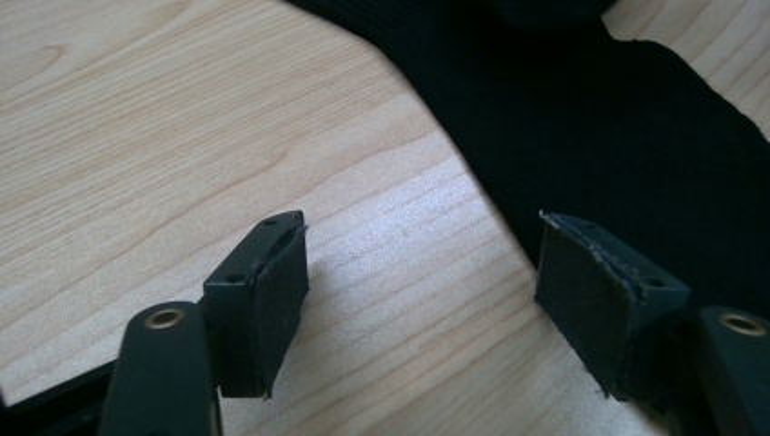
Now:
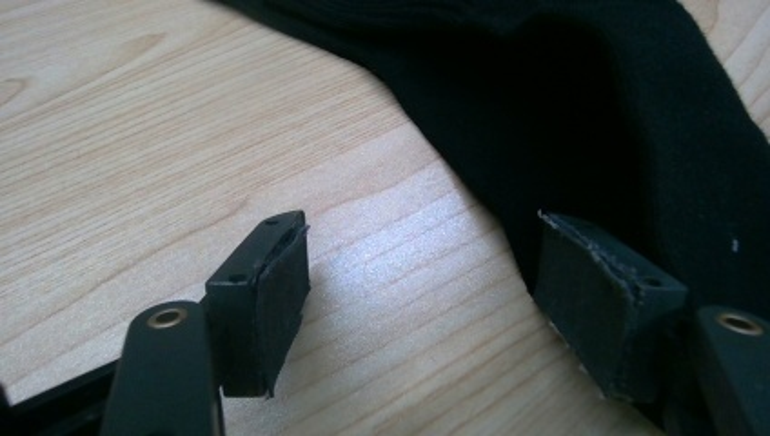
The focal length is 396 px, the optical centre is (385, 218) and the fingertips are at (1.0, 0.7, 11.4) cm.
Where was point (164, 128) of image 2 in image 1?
[199, 88]
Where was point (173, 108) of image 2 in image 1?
[206, 70]
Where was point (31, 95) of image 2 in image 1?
[69, 61]
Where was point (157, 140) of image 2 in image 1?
[194, 100]
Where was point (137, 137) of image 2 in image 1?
[174, 98]
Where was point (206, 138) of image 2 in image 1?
[241, 98]
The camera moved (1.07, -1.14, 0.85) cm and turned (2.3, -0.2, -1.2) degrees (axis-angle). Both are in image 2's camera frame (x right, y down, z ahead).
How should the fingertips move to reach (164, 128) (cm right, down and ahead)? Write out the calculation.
In image 1: (199, 88)
Lens distortion: small
With the camera's turn undone = (199, 88) rotated by (-2.3, 0.2, 1.2) degrees = (206, 102)
Disparity in x = 206 - 164 = 42 px
Pixels from centre = 206 - 385 = -179 px
Depth = (focal length * move right - pixels from centre * move ahead) / disparity = (396 * 1.07 - (-179) * 0.85) / 42 = (423.72 - (-152.15)) / 42 = 575.87 / 42 = 13.7 cm
Right of the camera = (x - centre x) * depth / focal length = (164 - 385) * 13.7 / 396 = -7.6 cm
Down from the camera = (y - centre y) * depth / focal length = (128 - 218) * 13.7 / 396 = -3.1 cm
From the fingertips = (right, down, depth) - fingertips = (-7.6, -3.1, 13.7) - (1.0, 0.7, 11.4) = (-8.6, -3.8, 2.3) cm
Between the fingers? no
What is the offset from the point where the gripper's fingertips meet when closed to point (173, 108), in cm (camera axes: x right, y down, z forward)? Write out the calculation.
In image 1: (206, 70)
Lens distortion: small
With the camera's turn undone = (206, 70) rotated by (-2.3, 0.2, 1.2) degrees = (213, 84)
Disparity in x = 213 - 173 = 40 px
Pixels from centre = 213 - 385 = -172 px
Depth = (focal length * move right - pixels from centre * move ahead) / disparity = (396 * 1.07 - (-172) * 0.85) / 40 = (423.72 - (-146.2)) / 40 = 569.92 / 40 = 14.2 cm
Right of the camera = (x - centre x) * depth / focal length = (173 - 385) * 14.2 / 396 = -7.6 cm
Down from the camera = (y - centre y) * depth / focal length = (108 - 218) * 14.2 / 396 = -3.9 cm
From the fingertips = (right, down, depth) - fingertips = (-7.6, -3.9, 14.2) - (1.0, 0.7, 11.4) = (-8.6, -4.6, 2.8) cm
Between the fingers? no
